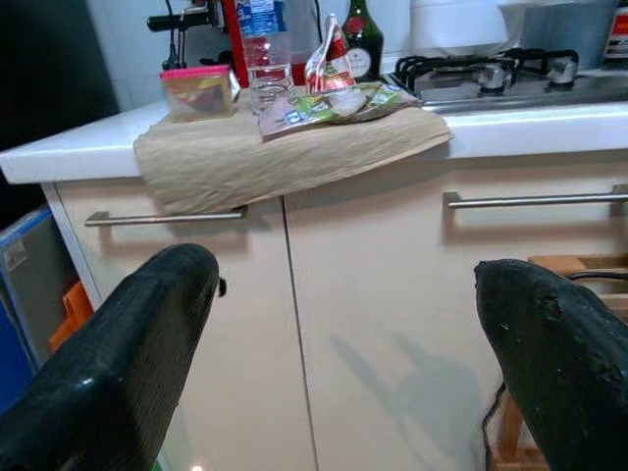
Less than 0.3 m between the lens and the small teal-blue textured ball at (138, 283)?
This photo doesn't show any small teal-blue textured ball.

Guess how far the flat green packet is from the lens. Tell me briefly.
Somewhere near 0.427 m.

Does the beige cloth at (276, 153) fall at a range of less than 0.2 m from the camera?
no

